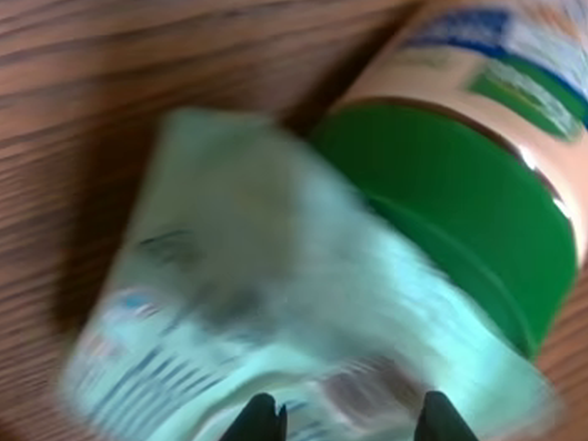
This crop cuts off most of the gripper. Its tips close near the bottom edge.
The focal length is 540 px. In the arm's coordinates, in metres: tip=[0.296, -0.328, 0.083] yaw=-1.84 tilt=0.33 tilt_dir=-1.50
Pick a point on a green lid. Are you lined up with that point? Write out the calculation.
Green lid: at (443, 181)
Going straight down, the gripper lands at: (254, 243)
Offset right in the image ~ 0.035 m
Offset up in the image ~ 0.032 m
Image right, in the arm's axes = (cos(yaw), sin(yaw)) = (cos(-1.84), sin(-1.84)) = (-0.266, -0.964)
Image up, in the arm's axes = (-sin(yaw), cos(yaw)) = (0.964, -0.266)
Move = offset right * image right + offset up * image up = 0.035 * (-0.266, -0.964) + 0.032 * (0.964, -0.266) = (0.022, -0.042) m
Goal = tip + move = (0.296, -0.328) + (0.022, -0.042) = (0.318, -0.370) m
Distance to move = sqrt(0.022**2 + (-0.042)**2) = 0.047 m
Lined up (within 0.02 m)? 0.047 >= 0.02, so no
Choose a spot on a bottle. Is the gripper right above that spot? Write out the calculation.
Bottle: at (476, 134)
Going straight down, the gripper lands at: (254, 243)
Offset right in the image ~ 0.044 m
Offset up in the image ~ 0.042 m
Image right, in the arm's axes = (cos(yaw), sin(yaw)) = (cos(-1.84), sin(-1.84)) = (-0.266, -0.964)
Image up, in the arm's axes = (-sin(yaw), cos(yaw)) = (0.964, -0.266)
Move = offset right * image right + offset up * image up = 0.044 * (-0.266, -0.964) + 0.042 * (0.964, -0.266) = (0.029, -0.054) m
Goal = tip + move = (0.296, -0.328) + (0.029, -0.054) = (0.325, -0.382) m
Distance to move = sqrt(0.029**2 + (-0.054)**2) = 0.061 m
Lined up (within 0.02 m)? 0.061 >= 0.02, so no
